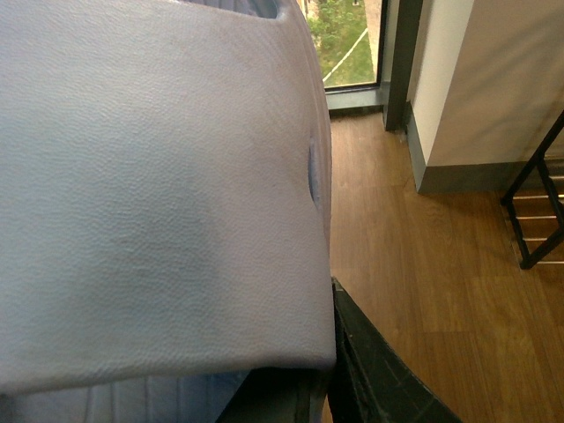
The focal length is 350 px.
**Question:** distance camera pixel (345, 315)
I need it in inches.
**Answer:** 3.0 inches

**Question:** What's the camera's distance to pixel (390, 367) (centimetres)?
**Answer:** 6.6 centimetres

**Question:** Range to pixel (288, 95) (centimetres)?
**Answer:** 7.7 centimetres

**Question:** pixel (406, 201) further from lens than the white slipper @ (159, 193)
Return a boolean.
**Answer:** true

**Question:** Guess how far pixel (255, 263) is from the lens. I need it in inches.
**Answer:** 2.5 inches

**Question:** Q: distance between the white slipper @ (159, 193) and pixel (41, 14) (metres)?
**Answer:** 0.039 metres

